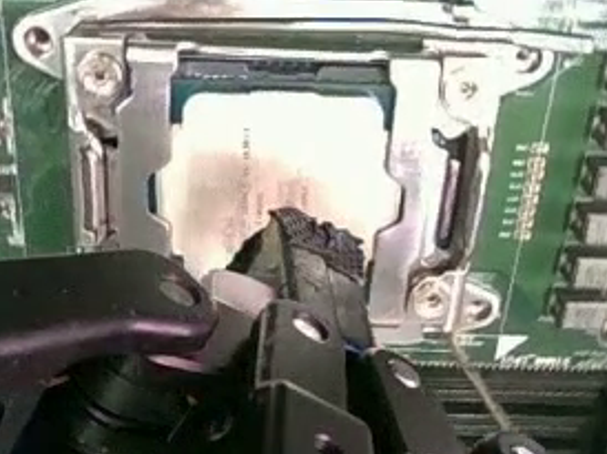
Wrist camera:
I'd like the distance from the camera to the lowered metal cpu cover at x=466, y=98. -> 17.4 cm.
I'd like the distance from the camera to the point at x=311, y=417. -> 9.4 cm.
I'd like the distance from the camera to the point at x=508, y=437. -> 12.2 cm.
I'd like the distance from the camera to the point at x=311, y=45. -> 17.0 cm.
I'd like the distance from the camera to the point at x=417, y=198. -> 18.0 cm.
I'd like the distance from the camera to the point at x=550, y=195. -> 18.9 cm.
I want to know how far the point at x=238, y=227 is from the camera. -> 18.0 cm.
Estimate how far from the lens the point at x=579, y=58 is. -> 17.7 cm.
